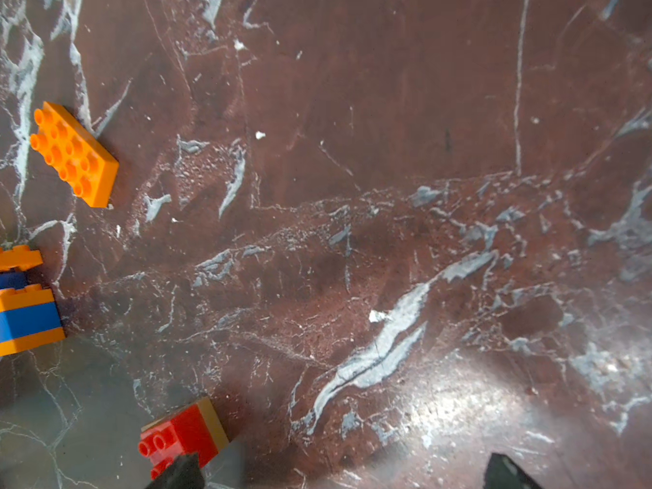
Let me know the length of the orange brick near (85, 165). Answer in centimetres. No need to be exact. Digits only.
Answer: 7
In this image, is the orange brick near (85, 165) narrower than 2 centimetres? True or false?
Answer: False
